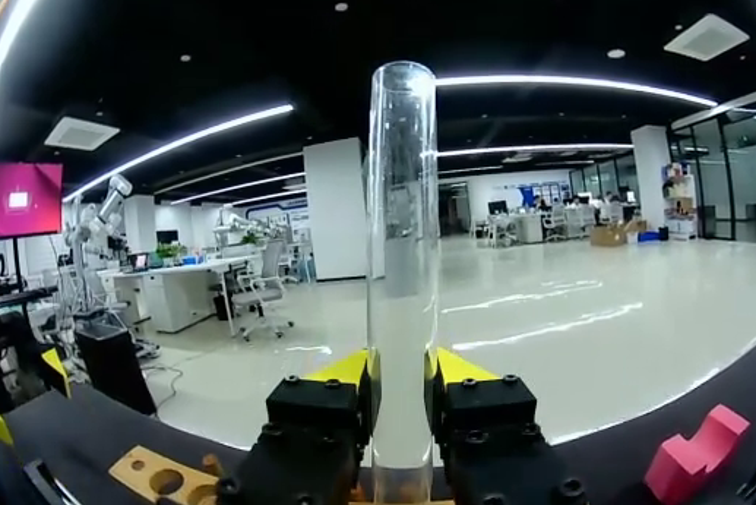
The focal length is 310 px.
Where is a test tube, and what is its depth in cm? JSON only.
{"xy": [402, 139], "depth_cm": 9.3}
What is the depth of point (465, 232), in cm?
550.3
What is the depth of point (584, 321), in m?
2.262
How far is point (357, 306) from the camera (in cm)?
349.0
